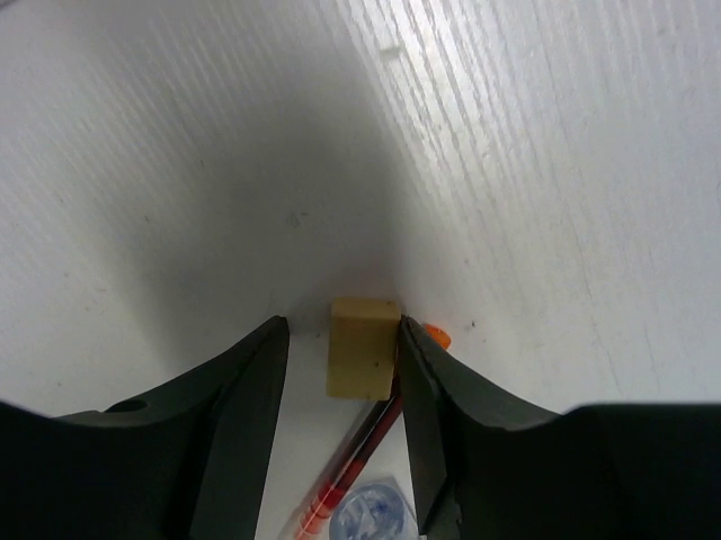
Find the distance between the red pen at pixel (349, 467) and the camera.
173 mm

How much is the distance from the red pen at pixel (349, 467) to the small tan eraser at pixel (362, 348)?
60 mm

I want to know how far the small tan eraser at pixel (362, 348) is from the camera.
143 mm

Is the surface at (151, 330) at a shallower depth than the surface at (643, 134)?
no

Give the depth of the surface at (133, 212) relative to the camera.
133 mm

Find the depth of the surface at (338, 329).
141 mm

